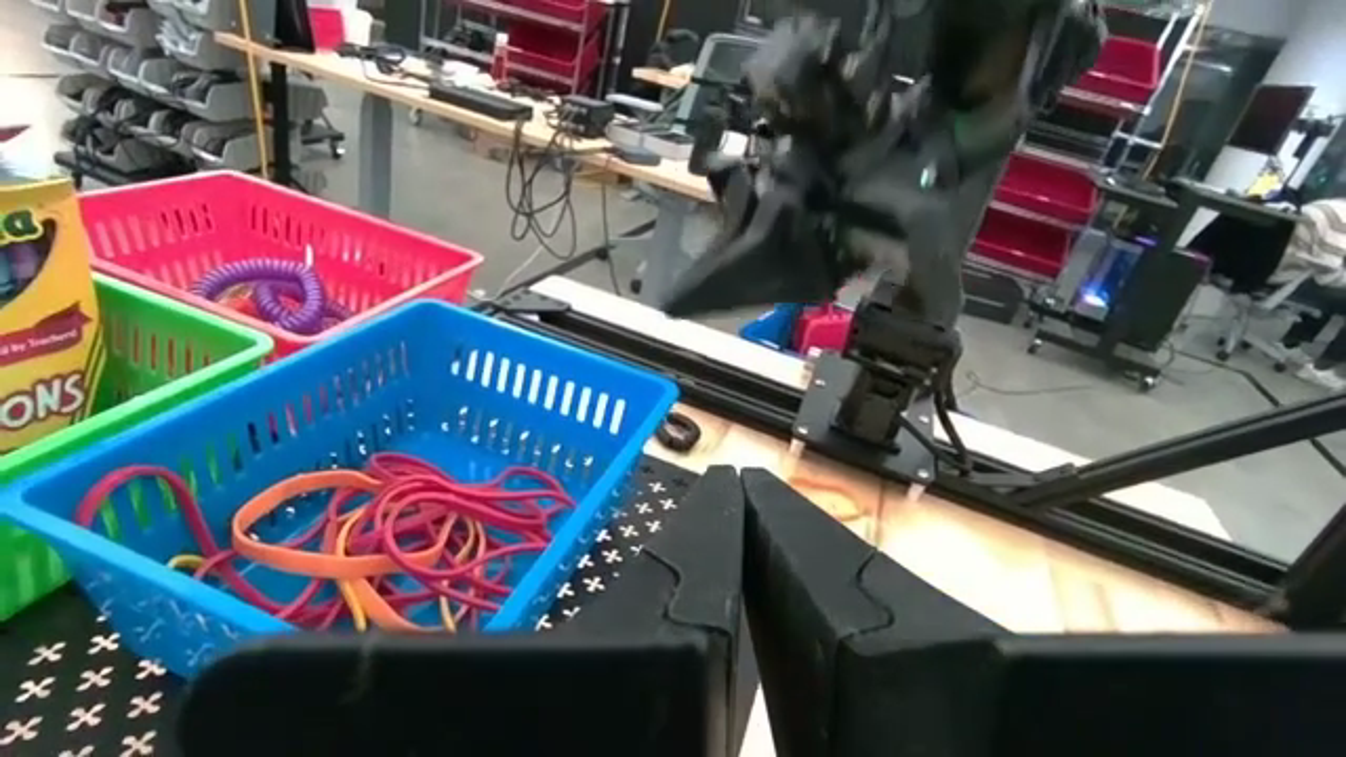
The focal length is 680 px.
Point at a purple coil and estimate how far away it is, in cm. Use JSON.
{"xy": [249, 272], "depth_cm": 29.7}
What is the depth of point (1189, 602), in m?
0.538
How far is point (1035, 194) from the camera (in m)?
3.672
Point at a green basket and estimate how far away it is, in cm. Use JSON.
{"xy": [179, 350], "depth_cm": 22.7}
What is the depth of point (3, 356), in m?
0.191
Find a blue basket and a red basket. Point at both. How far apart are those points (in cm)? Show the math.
Blue basket: pixel (436, 385), depth ≈ 27.6 cm
Red basket: pixel (1044, 188), depth ≈ 364.7 cm
Difference in the image plane ≈ 232.7 cm
Depth difference = 364.7 - 27.6 = 337.1 cm
Total distance = √(difference in the image plane² + depth difference²) = √(232.7² + 337.1²) = 409.6 cm
